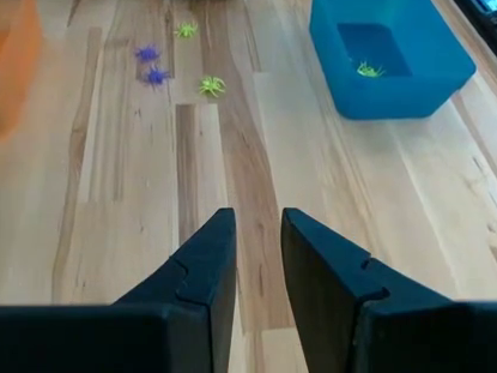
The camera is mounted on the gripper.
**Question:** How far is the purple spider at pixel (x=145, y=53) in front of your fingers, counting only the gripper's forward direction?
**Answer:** 37.6cm or so.

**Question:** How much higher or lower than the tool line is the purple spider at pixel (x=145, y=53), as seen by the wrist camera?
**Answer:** Move 0.9cm up.

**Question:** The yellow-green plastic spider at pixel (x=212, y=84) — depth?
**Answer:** It's about 43.4cm away.

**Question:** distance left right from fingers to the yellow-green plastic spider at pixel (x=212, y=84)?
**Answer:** Around 2.8cm left.

